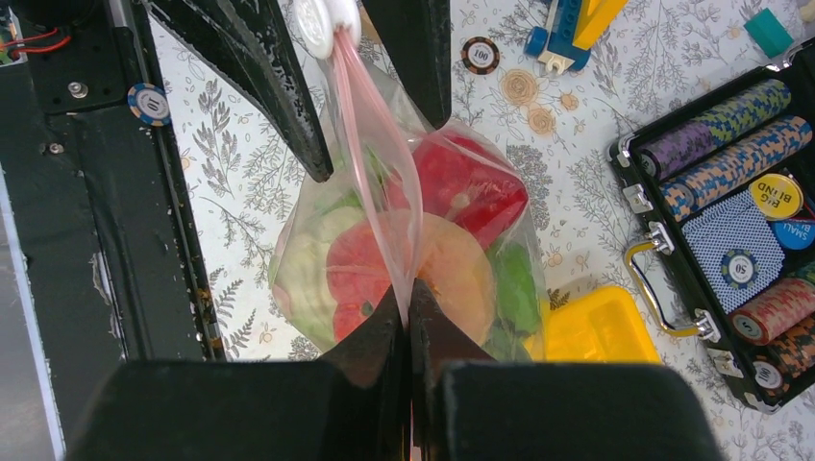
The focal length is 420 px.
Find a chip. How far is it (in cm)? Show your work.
Location: (480, 52)
Edge pixels: (461, 55), (499, 55)
Span in the image = 499 - 461 = 38 px
Real span ≈ 3.9 cm
Depth = focal length × real span / span in the image = 420 × 3.9 / 38 = 43.1 cm
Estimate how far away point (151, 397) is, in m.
0.03
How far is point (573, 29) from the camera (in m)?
0.39
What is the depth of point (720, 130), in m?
0.40
